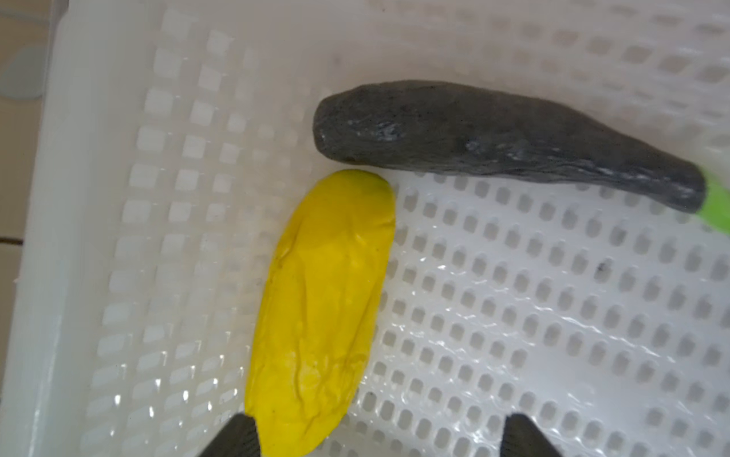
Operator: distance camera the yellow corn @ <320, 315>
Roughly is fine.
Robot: 15 cm
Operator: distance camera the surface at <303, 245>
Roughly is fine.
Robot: 15 cm
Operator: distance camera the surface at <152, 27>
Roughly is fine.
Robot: 11 cm
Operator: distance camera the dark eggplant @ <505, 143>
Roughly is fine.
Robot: 14 cm
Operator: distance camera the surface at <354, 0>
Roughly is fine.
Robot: 14 cm
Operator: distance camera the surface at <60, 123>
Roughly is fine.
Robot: 11 cm
